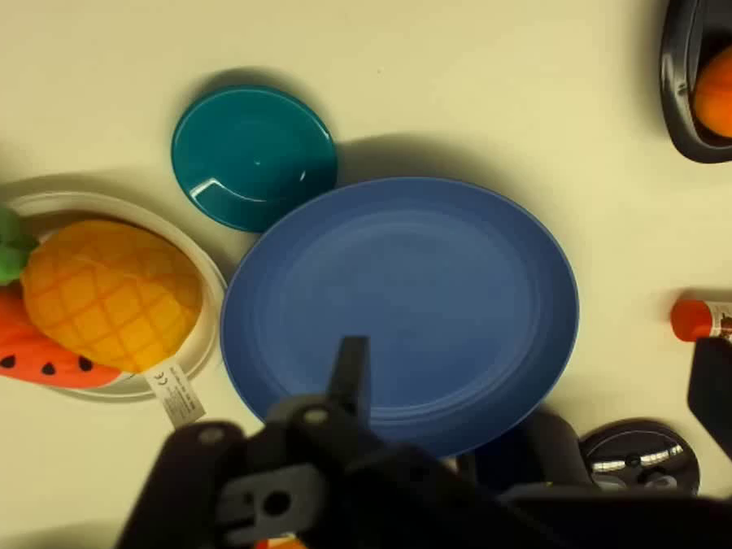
### What's the distance to the small white dish at (206, 336) from the camera position (inches)? Format: JSON
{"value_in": 17.5}

### please estimate depth for the point at (420, 388)
Answer in inches. Format: JSON
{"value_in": 19.1}

### I want to know how far the point at (323, 486) is from the camera. Answer in inches. Format: JSON
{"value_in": 4.4}

### Distance of the small white dish at (206, 336) relative to the point at (285, 248) (inches)? Format: JSON
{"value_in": 4.1}

### Estimate the distance between the camera and the point at (597, 23). Answer in inches. Format: JSON
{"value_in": 13.6}

